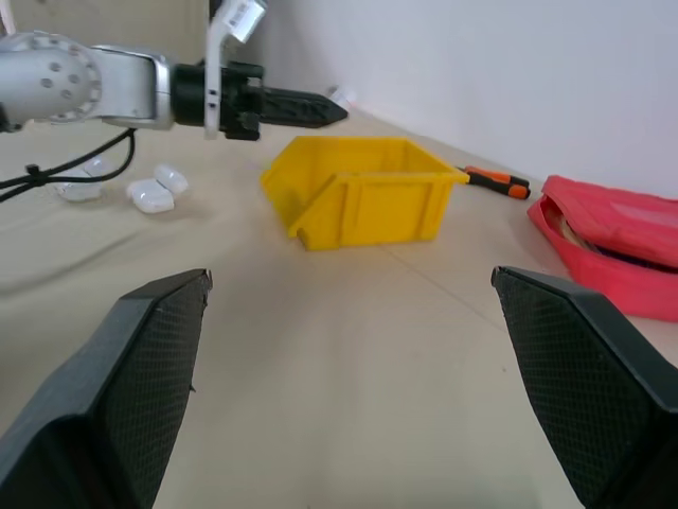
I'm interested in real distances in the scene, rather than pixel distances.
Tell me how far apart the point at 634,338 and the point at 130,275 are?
340 mm

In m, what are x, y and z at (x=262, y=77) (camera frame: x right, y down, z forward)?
(-0.057, -0.138, 0.328)

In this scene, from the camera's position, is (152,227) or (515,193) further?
(515,193)

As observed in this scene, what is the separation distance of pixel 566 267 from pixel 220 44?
40.1 cm

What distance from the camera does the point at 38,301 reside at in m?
0.290

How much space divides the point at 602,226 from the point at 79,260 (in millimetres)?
476

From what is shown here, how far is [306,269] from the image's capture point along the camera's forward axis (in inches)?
14.78

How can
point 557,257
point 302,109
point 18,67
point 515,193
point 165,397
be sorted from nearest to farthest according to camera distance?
point 165,397, point 18,67, point 302,109, point 557,257, point 515,193

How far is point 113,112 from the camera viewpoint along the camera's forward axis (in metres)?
0.301

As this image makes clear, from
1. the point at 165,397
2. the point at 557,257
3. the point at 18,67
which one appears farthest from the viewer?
the point at 557,257

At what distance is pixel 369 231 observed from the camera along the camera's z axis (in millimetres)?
419

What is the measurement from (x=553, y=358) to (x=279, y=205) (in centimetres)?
36.9

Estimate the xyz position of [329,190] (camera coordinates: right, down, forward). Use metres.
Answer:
(-0.004, -0.056, 0.371)

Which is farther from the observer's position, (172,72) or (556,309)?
(172,72)

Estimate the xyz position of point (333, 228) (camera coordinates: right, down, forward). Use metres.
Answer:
(-0.001, -0.024, 0.402)

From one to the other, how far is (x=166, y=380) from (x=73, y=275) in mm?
302

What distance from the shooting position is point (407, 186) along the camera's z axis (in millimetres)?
407

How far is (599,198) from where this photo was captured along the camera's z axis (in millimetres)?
496

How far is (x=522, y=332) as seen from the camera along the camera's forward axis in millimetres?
89

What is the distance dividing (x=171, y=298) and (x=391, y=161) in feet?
1.542

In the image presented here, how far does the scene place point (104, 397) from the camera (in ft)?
0.185

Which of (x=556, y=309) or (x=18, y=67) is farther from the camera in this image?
(x=18, y=67)

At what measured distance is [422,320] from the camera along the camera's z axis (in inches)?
13.22
